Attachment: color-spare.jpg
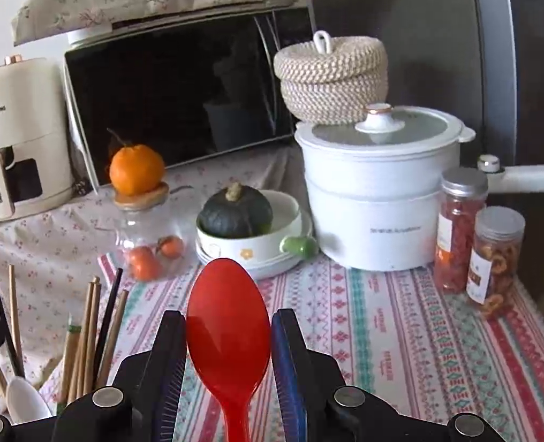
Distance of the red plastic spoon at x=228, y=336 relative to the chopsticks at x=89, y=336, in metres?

0.140

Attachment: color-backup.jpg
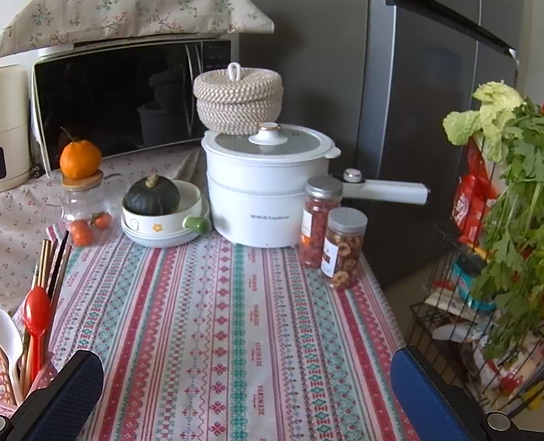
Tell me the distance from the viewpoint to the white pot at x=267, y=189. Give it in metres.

0.545

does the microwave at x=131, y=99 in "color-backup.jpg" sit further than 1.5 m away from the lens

no

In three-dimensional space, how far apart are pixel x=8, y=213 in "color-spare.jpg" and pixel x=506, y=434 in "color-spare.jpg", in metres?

0.764

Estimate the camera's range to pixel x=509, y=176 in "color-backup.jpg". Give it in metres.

0.267

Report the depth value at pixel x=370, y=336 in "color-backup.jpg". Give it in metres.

0.442

